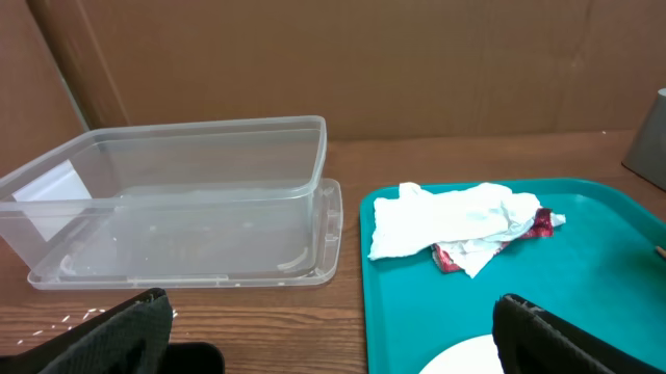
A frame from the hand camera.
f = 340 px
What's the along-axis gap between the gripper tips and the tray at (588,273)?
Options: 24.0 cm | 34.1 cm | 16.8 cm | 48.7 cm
16.8 cm
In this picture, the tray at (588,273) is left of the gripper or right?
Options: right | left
right
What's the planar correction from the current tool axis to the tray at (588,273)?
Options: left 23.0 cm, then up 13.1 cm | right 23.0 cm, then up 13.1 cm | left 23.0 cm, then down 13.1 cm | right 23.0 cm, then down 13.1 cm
right 23.0 cm, then down 13.1 cm
